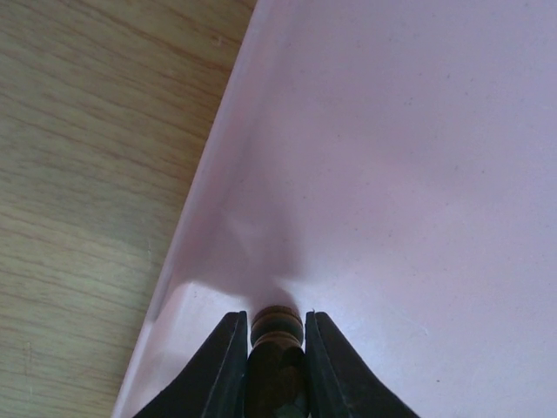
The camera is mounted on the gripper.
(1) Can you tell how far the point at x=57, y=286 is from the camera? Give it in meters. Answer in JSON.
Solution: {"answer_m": 0.102}
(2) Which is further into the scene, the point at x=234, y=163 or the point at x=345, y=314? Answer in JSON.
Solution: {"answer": "point at x=345, y=314"}
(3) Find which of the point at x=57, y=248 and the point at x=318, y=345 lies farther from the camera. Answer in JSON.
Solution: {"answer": "point at x=57, y=248"}
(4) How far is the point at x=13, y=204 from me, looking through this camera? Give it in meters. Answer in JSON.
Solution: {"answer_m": 0.092}
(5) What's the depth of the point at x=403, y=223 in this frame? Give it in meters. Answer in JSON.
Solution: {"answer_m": 0.106}
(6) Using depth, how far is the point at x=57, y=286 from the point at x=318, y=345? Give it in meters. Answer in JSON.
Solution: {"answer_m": 0.080}
